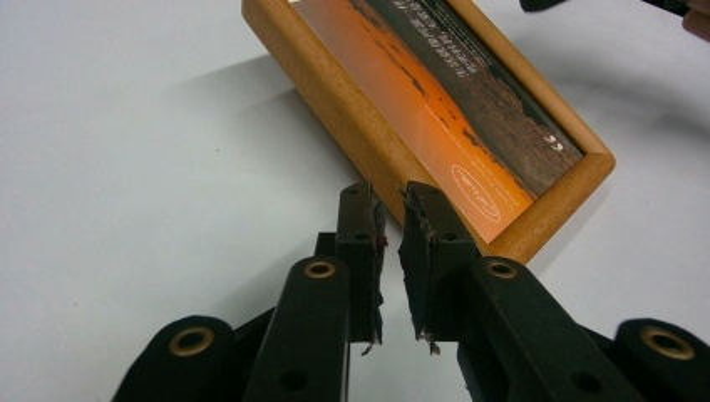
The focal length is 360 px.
how far away is the point at <272, 109> from the camera in this shot
In millimetres, please. Tell me briefly.
Answer: The camera depth at the point at <272, 109> is 202 mm.
If I'm looking through this camera, how far away is the point at <417, 124>, in millimetres? Answer in a sentence.
Answer: From the lens, the point at <417, 124> is about 159 mm away.
Next, the distance between the point at <417, 124> and the point at <305, 96>. In millimetres, please. Answer in a sentence.
Answer: A straight line from the point at <417, 124> to the point at <305, 96> would be 52 mm long.
Distance from the point at <228, 86> to the point at <51, 225>, in millimetres? Answer in a sentence.
Answer: From the point at <51, 225> to the point at <228, 86> it is 111 mm.
